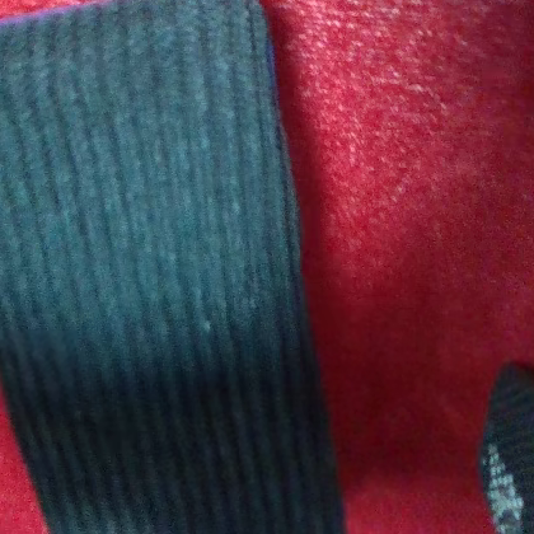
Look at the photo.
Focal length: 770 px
Question: What's the left-right, up-down, front-back correction to get the jaws on the sponge located at 99,143?
Answer: 1.3 cm to the left / 4.5 cm up / 0.4 cm forward.

